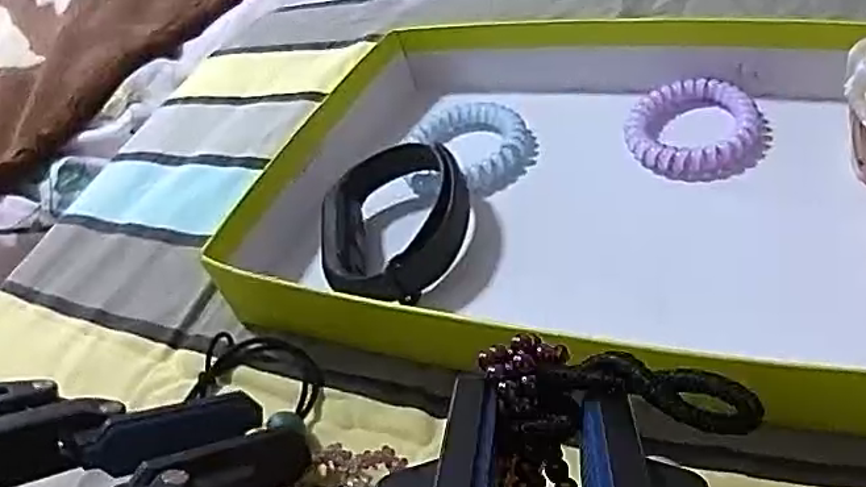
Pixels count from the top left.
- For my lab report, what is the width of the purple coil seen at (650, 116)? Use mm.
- 53 millimeters
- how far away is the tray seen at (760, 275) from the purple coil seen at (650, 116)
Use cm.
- 8.7 centimeters
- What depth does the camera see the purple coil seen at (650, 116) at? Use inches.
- 12.0 inches
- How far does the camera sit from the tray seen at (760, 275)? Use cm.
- 24.2 centimeters
